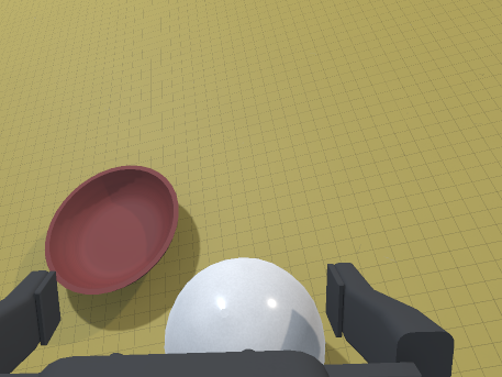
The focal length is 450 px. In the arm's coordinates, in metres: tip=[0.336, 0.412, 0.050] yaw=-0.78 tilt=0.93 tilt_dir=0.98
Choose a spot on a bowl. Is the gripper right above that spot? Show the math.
Bowl: at (112, 230)
Where the gripper would land if lowered straight down: (199, 299)
Offset right in the picture ≈ -0.074 m
Offset up in the picture ≈ 0.073 m
Picture right, in the arm's axes = (cos(yaw), sin(yaw)) = (cos(-0.78), sin(-0.78)) = (0.711, -0.703)
Picture up, in the arm's axes = (-sin(yaw), cos(yaw)) = (0.703, 0.711)
Move = offset right × picture right + offset up × picture up = -0.074 × (0.711, -0.703) + 0.073 × (0.703, 0.711) = (-0.001, 0.104) m
New position = tip + move = (0.336, 0.412) + (-0.001, 0.104) = (0.335, 0.516) m
Distance to move = √((-0.001)² + 0.104²) = 0.104 m
Lined up (within 0.02 m)? 0.104 ≥ 0.02, so no
